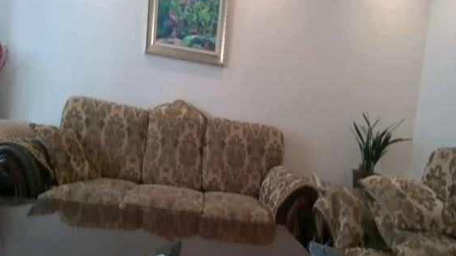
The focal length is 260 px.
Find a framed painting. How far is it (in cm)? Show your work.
Location: (188, 14)
Edges: (148, 11), (226, 17)
Span in pixels = √((226 - 148)² + (17 - 11)²) = 78 px
Real span ≈ 78.9 cm
Depth = focal length × real span / span in pixels = 260 × 78.9 / 78 = 263.0 cm
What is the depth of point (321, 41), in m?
2.818
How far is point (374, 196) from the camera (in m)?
1.653
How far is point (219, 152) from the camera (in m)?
2.461
